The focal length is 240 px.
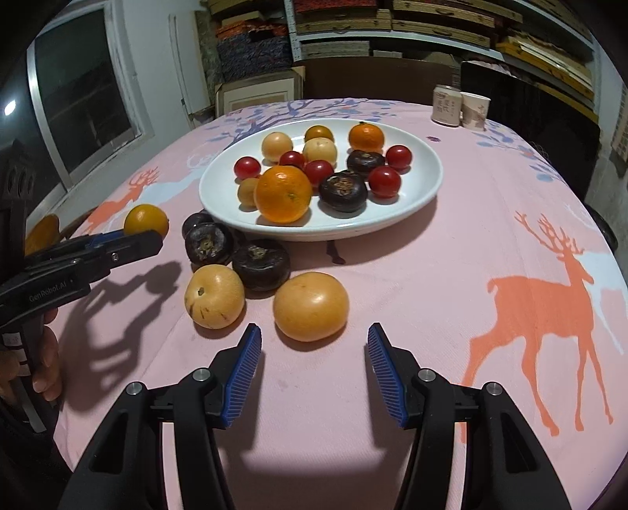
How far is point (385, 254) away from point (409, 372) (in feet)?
0.372

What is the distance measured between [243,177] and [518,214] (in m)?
0.315

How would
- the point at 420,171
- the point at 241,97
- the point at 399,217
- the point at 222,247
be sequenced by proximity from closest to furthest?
the point at 399,217, the point at 222,247, the point at 420,171, the point at 241,97

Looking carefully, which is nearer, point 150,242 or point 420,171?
point 150,242

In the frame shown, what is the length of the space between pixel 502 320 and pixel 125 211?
18.42 inches

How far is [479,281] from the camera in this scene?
15.1 centimetres

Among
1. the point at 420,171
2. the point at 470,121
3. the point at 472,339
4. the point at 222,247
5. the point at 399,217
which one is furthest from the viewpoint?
the point at 470,121

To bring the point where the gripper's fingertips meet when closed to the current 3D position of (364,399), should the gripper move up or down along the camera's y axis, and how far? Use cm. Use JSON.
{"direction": "down", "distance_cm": 3.4}

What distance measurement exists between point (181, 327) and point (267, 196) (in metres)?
0.117

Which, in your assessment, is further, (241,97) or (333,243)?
(241,97)

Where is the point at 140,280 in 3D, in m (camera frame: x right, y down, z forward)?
(-0.169, 0.012, 0.187)

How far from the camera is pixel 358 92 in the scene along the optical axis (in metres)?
1.065

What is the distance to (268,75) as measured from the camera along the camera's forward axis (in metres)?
1.113

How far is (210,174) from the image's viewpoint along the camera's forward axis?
0.239 meters

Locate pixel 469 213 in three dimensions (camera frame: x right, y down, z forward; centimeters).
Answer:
(15.3, -5.4, 20.2)

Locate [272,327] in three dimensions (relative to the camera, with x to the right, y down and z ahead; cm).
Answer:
(-2.7, 3.8, 14.8)

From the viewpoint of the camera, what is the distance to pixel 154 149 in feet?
3.539

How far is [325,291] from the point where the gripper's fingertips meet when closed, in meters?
0.024

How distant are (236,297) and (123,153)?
1.423 meters

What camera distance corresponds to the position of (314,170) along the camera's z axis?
21.4 cm

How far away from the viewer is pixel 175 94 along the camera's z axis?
102.9 cm

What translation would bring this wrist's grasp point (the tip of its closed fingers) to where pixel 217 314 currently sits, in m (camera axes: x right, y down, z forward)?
(-0.059, -0.009, 0.002)

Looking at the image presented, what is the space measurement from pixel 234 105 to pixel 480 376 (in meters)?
1.737

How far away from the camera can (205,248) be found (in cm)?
17.7

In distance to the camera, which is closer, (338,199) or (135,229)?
(135,229)

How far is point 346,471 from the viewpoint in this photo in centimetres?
8.7

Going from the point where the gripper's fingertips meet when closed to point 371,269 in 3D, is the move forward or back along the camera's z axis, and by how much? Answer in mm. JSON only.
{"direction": "forward", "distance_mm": 41}
